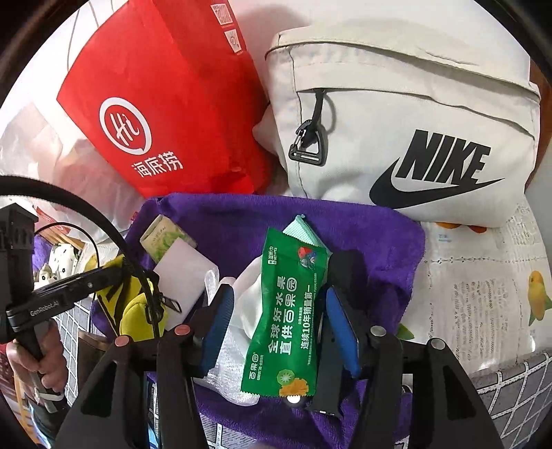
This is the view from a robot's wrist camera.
<question>Is the point at <356, 236> more remote from the camera than the point at <291, 298>? (yes/no)</question>
<answer>Yes</answer>
<question>What's the range from the camera to the point at <371, 202>? Roughly is fine.</question>
<answer>It's roughly 175 mm from the lens.</answer>
<question>How far from the camera would you say the point at <218, 78> is? Roughly is fine.</question>
<answer>144 mm, roughly.</answer>
